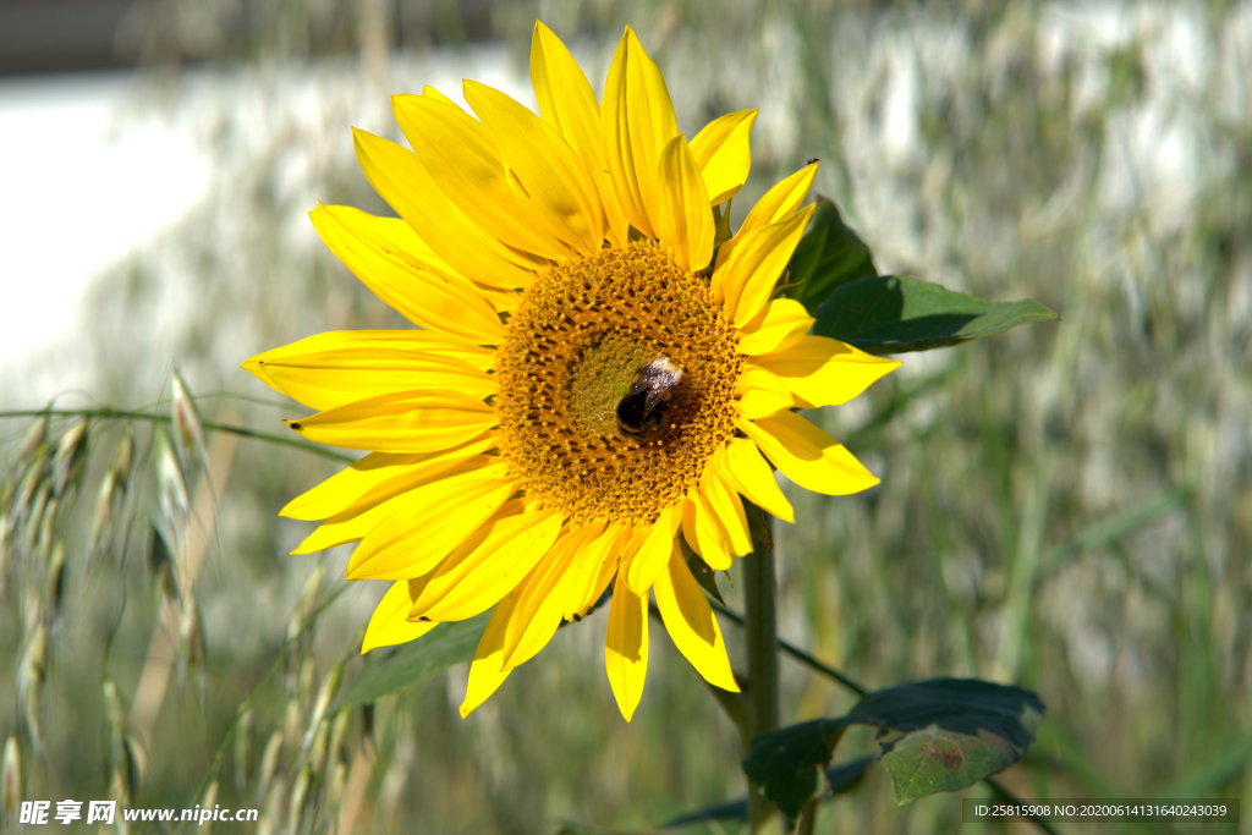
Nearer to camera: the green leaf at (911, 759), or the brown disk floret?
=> the green leaf
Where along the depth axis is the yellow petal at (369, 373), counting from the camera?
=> 11.4 inches
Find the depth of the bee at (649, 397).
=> 11.2 inches
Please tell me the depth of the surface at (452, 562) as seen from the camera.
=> 11.1 inches
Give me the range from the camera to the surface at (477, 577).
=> 11.0 inches
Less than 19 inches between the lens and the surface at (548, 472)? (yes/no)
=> yes
